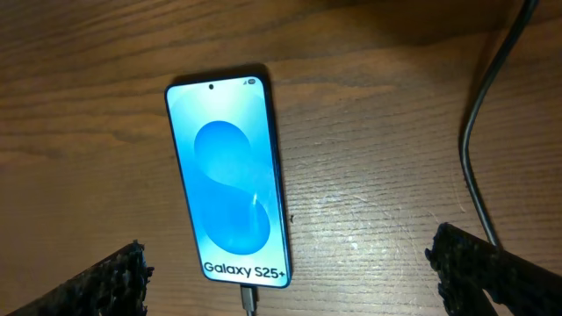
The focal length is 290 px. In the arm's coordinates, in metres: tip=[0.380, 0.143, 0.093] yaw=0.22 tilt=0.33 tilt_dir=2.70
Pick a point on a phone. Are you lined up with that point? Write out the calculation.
Phone: at (219, 105)
Where the gripper would land: (318, 177)
Offset right in the image ≈ -0.063 m
Offset up in the image ≈ 0.046 m
Image right, in the arm's axes = (cos(yaw), sin(yaw)) = (cos(0.22), sin(0.22)) = (0.976, 0.218)
Image up, in the arm's axes = (-sin(yaw), cos(yaw)) = (-0.218, 0.976)
Move = offset right × image right + offset up × image up = -0.063 × (0.976, 0.218) + 0.046 × (-0.218, 0.976) = (-0.072, 0.031) m
New position = tip + move = (0.380, 0.143) + (-0.072, 0.031) = (0.308, 0.174) m
Distance to move = √((-0.072)² + 0.031²) = 0.078 m
Lined up (within 0.02 m)? 0.078 ≥ 0.02, so no
